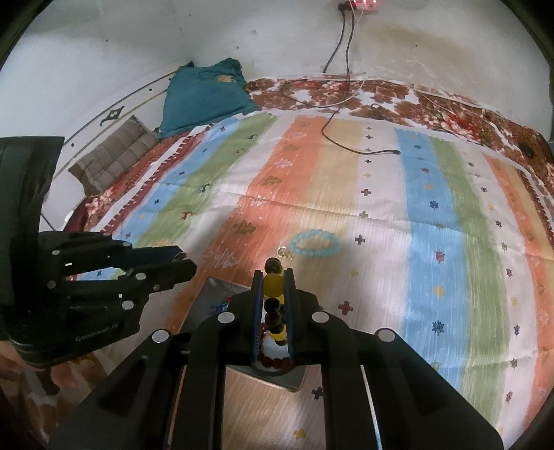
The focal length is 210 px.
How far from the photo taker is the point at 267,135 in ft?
1.88

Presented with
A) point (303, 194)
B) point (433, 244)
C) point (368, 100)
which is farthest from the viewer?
point (368, 100)

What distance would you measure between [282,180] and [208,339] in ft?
1.30

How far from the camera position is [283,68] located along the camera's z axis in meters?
0.84

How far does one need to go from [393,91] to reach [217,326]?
0.96 meters

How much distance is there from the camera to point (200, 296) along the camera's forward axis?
226 millimetres

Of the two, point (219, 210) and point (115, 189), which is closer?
point (219, 210)

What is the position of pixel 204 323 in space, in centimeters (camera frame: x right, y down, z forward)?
(-2.8, 3.7, 7.3)

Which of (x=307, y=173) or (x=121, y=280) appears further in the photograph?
(x=307, y=173)

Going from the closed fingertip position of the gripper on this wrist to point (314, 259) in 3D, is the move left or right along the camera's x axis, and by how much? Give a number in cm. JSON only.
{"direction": "right", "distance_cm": 5.5}

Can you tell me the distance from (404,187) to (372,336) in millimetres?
393

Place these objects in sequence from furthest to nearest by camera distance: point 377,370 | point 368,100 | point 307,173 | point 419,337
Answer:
point 368,100 > point 307,173 > point 419,337 > point 377,370

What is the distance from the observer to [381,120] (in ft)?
1.86

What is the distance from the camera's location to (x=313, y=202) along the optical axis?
38.3 centimetres

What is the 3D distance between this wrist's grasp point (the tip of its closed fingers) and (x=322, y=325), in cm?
5.9

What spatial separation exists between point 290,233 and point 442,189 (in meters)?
0.34

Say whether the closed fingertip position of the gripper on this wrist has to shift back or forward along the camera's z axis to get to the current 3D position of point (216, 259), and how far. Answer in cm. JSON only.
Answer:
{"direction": "forward", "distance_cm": 19.8}

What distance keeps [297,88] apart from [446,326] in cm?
95.9

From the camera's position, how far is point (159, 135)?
28.08 inches

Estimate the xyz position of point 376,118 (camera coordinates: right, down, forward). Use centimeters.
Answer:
(33.3, -35.9, 58.4)

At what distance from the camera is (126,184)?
55.1cm

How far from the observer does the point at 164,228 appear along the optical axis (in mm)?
395

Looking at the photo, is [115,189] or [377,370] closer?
[377,370]

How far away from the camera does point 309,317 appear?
8.0 centimetres

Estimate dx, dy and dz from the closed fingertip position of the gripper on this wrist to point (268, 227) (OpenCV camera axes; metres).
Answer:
(-0.014, -0.036, 0.228)

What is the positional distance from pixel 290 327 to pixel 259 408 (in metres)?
0.20

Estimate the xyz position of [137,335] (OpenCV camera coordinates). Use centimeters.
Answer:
(-21.4, 16.8, 24.5)
